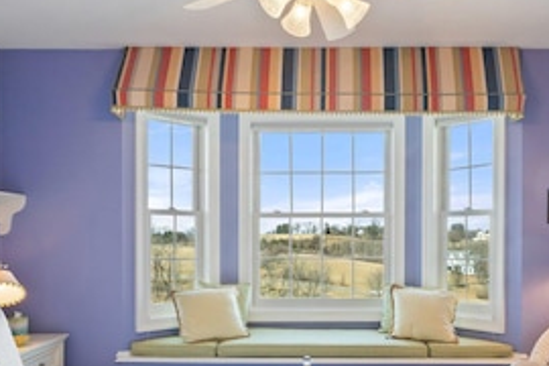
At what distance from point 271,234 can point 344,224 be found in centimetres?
57

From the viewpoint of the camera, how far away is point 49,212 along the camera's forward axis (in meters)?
4.35

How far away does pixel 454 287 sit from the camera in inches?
174

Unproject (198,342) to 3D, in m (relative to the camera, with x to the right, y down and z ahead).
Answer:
(-0.51, 1.10, 4.14)

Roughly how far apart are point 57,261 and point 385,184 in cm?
242

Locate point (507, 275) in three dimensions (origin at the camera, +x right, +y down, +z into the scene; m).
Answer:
(1.63, 0.65, 4.08)

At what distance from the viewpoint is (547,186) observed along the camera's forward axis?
4046 mm

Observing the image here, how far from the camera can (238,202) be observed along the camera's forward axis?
15.3ft

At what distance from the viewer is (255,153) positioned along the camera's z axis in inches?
187

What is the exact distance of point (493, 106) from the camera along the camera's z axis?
4.03 meters

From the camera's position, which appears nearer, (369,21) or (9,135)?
(369,21)

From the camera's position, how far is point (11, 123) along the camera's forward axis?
174 inches

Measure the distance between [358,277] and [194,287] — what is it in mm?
1258

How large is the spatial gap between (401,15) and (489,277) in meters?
1.94

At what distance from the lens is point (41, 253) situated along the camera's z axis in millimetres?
4328

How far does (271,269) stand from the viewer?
470 cm

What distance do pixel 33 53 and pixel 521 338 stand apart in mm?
3881

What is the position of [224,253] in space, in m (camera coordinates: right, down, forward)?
(-0.37, 0.55, 4.65)

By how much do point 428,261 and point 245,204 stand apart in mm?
1447

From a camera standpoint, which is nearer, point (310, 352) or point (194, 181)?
point (310, 352)
